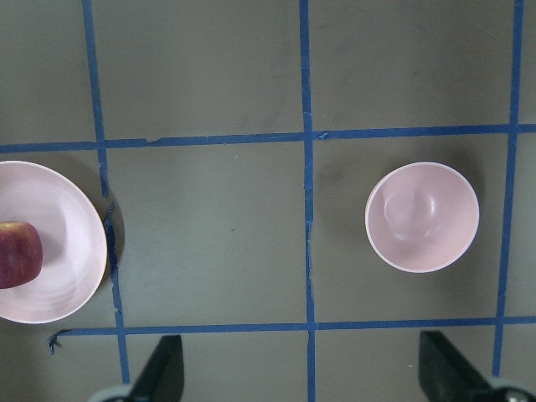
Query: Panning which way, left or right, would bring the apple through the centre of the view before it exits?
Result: left
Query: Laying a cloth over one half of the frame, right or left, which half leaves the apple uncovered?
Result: right
